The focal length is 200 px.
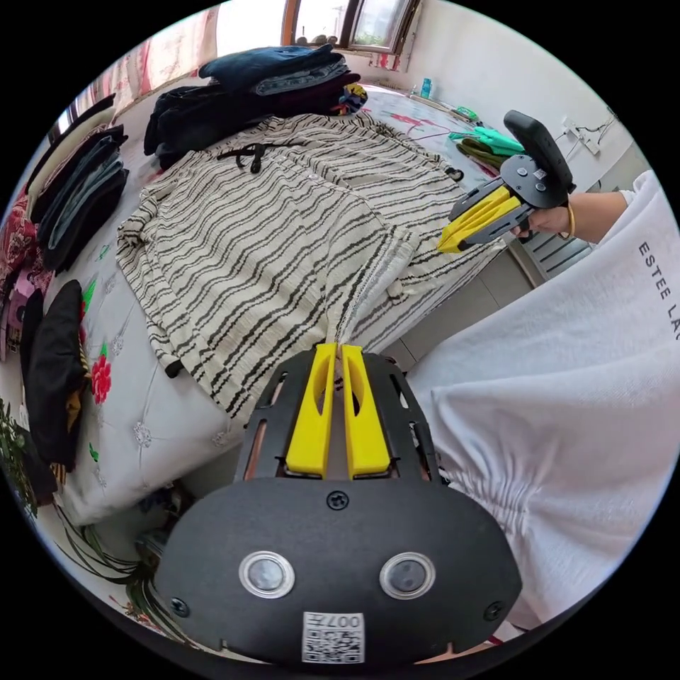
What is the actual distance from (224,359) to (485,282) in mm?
1790

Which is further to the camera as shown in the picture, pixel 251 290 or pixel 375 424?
pixel 251 290

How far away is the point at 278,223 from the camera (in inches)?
9.76

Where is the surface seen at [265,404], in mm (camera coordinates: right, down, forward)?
(-33, 25, 80)

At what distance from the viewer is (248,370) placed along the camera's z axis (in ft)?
0.664

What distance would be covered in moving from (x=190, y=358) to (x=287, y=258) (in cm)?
16.6

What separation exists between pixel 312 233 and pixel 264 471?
0.272 metres

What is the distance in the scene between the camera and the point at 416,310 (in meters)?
0.263

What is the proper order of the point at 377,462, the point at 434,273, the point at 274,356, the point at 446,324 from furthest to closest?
the point at 446,324
the point at 434,273
the point at 274,356
the point at 377,462

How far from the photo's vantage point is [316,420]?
0.076 metres

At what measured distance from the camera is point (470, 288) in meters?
1.280

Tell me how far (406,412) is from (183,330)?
245mm

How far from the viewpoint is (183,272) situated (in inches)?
8.35

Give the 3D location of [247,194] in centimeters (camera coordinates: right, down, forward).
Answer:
(-15.6, -25.0, 25.1)

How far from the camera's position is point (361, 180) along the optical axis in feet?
0.944

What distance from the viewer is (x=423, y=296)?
259mm

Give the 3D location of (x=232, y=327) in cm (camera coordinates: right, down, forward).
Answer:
(-12.2, -2.0, 20.2)

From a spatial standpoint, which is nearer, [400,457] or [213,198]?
[400,457]

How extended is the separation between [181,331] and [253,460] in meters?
0.209

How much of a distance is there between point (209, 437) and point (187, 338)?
0.120 meters

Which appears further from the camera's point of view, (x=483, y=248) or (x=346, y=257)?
(x=483, y=248)

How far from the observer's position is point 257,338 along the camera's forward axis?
0.677 ft

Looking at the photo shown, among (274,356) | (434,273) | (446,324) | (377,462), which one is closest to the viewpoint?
(377,462)
